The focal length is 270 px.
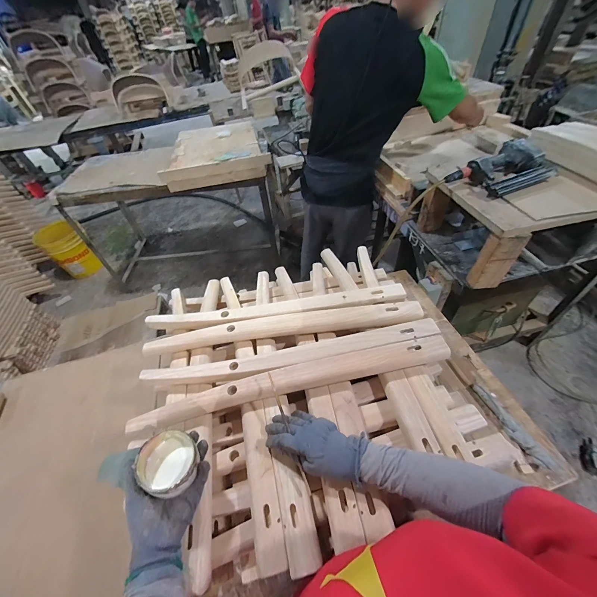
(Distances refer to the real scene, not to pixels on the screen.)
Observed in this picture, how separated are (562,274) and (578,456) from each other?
112.5 cm

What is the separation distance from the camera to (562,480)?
0.517 m

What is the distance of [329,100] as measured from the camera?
1.097 m

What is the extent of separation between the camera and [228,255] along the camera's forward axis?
2451mm

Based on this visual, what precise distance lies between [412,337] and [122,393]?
28.23 inches

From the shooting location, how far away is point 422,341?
54.4 centimetres

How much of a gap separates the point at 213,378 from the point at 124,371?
0.368 m

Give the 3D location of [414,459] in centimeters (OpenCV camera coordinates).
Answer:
(17.1, 23.7, 40.0)

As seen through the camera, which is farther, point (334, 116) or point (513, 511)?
point (334, 116)

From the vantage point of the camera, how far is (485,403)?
0.608m

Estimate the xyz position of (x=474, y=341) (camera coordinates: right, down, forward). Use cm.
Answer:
(93.7, 22.9, 145.2)

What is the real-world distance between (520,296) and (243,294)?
4.287 ft

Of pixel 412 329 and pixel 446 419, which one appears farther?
pixel 412 329

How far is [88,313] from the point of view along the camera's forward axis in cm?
205.2

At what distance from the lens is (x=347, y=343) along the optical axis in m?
0.558

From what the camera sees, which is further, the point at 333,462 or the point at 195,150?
the point at 195,150

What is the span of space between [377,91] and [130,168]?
1549 mm

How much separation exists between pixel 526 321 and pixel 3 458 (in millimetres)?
2156

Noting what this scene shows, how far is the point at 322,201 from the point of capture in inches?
49.49

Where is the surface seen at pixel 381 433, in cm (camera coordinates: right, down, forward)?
(15.8, 25.8, 52.0)

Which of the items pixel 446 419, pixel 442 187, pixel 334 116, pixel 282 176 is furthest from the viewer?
pixel 282 176

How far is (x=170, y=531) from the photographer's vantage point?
37.8cm

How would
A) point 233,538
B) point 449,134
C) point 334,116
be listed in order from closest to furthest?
point 233,538 < point 334,116 < point 449,134
